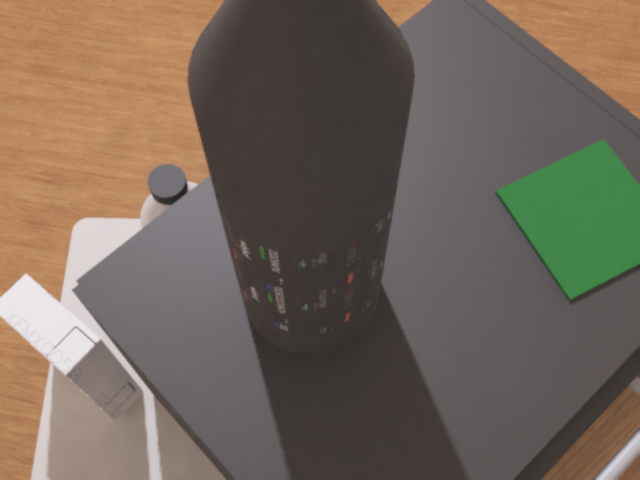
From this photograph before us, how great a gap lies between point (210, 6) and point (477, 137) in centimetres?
156.2

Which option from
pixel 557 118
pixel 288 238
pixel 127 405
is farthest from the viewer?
pixel 127 405

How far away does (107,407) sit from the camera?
73.7 cm

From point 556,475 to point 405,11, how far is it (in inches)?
60.52

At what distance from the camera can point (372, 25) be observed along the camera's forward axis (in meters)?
0.288

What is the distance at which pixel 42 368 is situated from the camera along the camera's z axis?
1.639m

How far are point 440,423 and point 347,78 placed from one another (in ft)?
0.904

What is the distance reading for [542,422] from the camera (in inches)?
19.51

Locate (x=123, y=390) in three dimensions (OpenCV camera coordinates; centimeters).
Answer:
(-17.7, 13.5, 74.3)

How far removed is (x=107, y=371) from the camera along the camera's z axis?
687 mm

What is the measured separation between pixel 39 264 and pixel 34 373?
0.235 meters

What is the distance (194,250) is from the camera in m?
0.543

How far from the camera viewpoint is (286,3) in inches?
10.31

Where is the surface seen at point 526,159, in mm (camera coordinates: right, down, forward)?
(142, -56, 570)

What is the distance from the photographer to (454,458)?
1.598 feet

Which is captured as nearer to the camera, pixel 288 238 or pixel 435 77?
pixel 288 238

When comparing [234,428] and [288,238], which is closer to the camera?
[288,238]
